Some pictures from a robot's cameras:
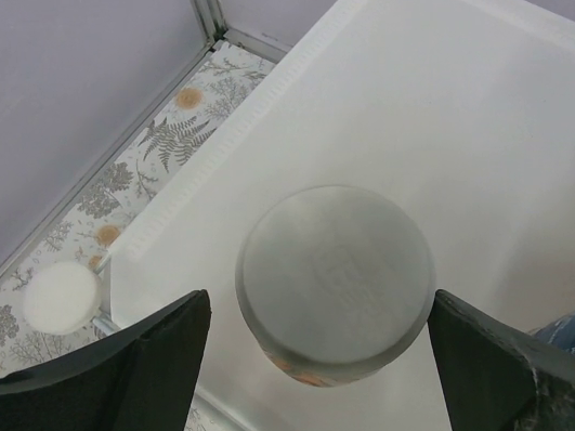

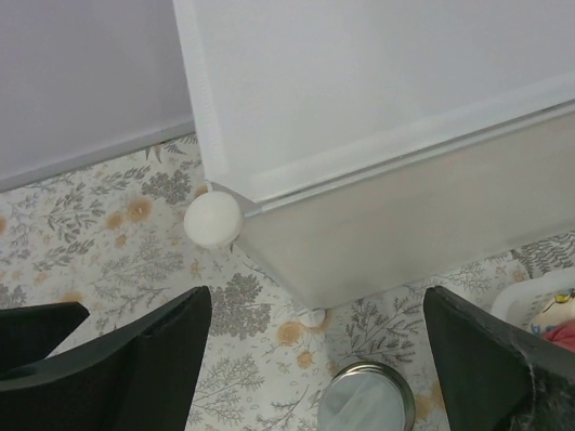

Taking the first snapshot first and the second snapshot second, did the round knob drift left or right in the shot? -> Right
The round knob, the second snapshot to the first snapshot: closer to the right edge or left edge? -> Left edge
